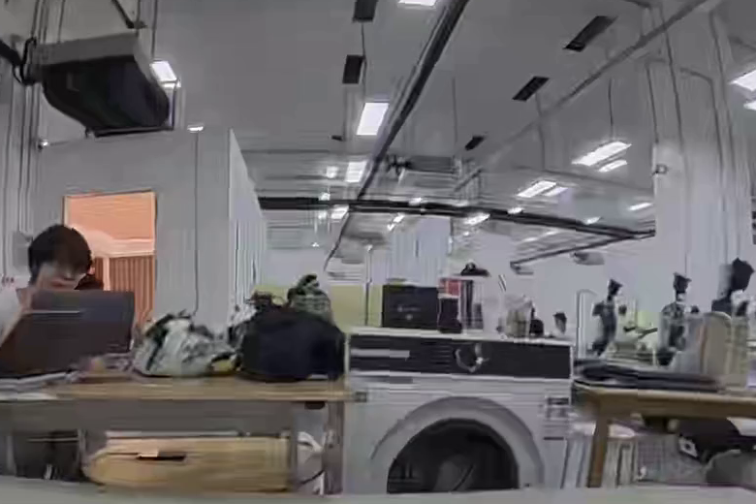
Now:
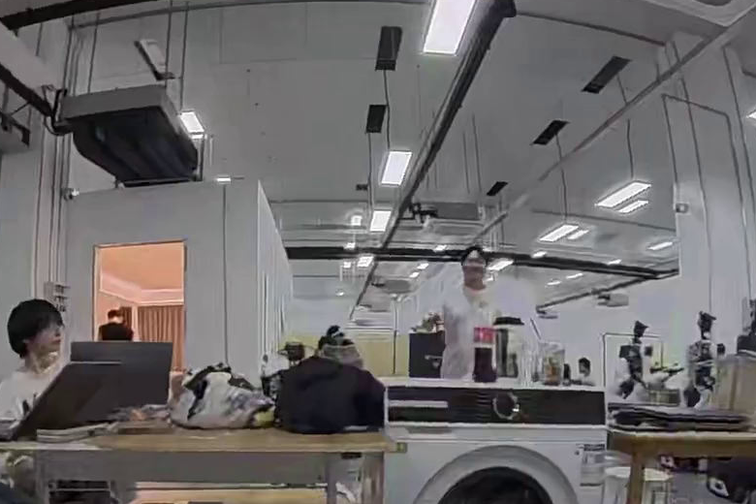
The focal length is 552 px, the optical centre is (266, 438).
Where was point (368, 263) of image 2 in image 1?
[343, 214]
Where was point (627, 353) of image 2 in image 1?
[601, 311]
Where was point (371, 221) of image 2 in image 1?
[346, 172]
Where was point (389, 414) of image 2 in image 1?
[350, 363]
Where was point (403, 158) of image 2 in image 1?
[379, 110]
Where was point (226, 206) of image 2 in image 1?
[198, 156]
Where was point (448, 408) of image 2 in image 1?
[410, 358]
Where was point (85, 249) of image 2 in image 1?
[55, 199]
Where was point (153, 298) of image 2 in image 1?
[124, 248]
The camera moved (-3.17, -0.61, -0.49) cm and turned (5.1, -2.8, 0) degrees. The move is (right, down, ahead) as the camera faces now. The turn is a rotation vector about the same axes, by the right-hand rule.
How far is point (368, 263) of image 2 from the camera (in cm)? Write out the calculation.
Same point in image 1: (343, 214)
Lens distortion: too large to triangulate
Estimated depth ≈ 817.7 cm
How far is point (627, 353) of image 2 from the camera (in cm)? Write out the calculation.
Same point in image 1: (601, 311)
Lens distortion: too large to triangulate
Estimated depth ≈ 551.4 cm
